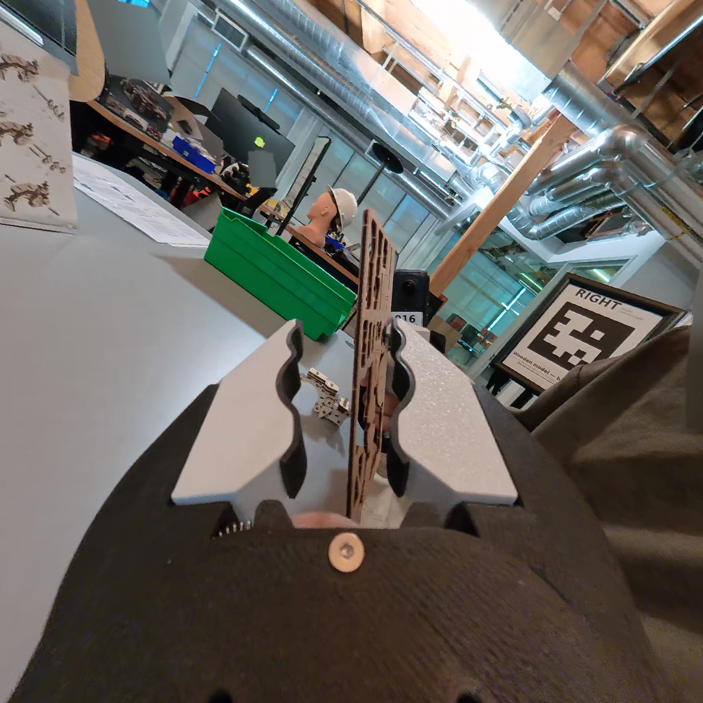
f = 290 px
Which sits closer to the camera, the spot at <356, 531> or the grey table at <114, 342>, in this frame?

spot at <356, 531>

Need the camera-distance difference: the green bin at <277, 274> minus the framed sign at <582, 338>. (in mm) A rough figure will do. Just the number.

-168

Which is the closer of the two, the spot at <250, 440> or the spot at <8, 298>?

spot at <250, 440>

